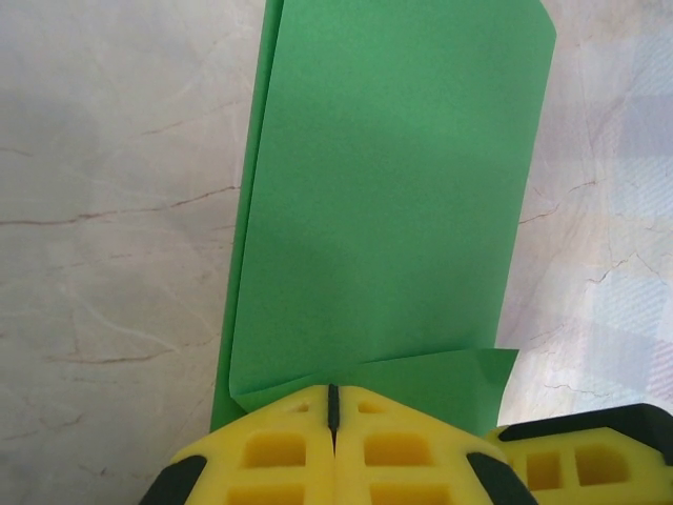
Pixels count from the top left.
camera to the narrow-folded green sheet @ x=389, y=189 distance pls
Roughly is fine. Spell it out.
Ninety-six millimetres
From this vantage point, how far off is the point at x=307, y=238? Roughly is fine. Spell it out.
Eighty-four millimetres
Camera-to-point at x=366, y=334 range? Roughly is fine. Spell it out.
Ninety-nine millimetres
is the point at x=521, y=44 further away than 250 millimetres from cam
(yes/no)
No
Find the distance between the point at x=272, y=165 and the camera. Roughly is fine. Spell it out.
Seventy-seven millimetres
